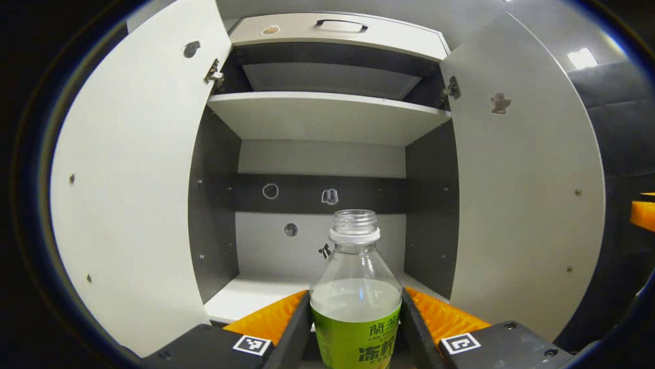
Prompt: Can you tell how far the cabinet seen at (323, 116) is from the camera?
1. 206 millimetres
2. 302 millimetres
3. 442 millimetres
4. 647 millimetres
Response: 3

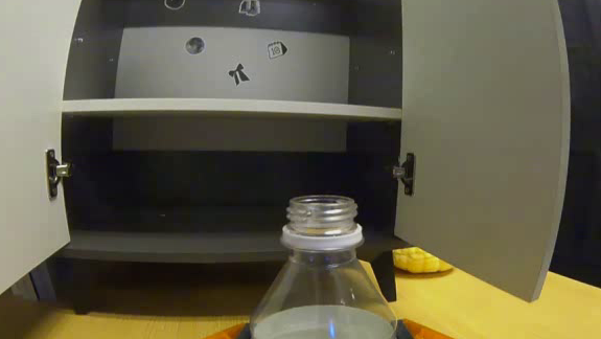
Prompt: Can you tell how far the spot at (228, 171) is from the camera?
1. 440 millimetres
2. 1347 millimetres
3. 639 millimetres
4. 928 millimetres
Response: 3

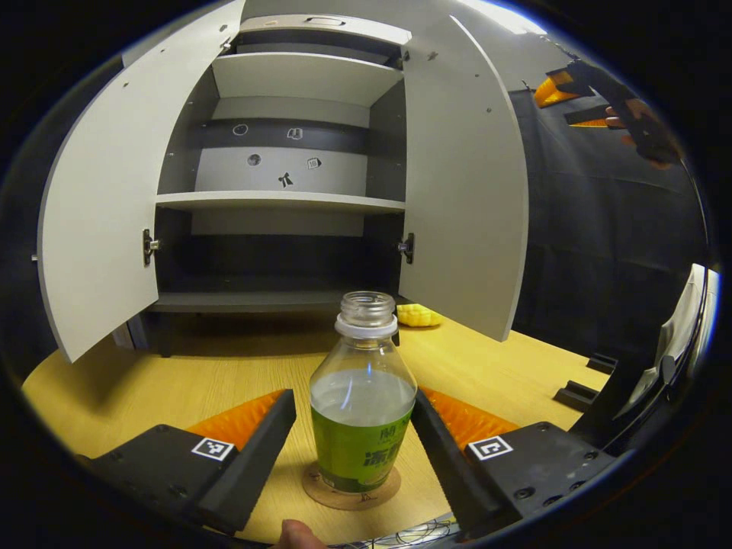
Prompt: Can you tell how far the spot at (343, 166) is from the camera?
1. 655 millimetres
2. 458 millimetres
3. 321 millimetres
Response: 1

